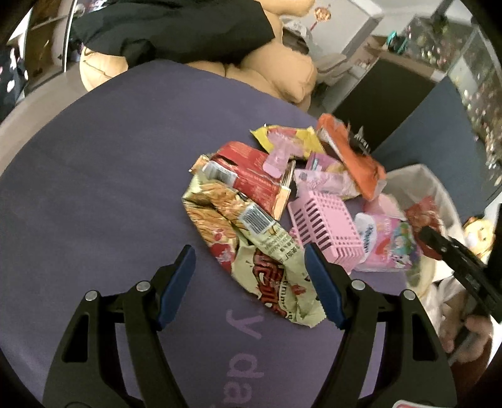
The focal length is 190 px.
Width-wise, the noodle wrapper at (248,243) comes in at 0.048 metres.
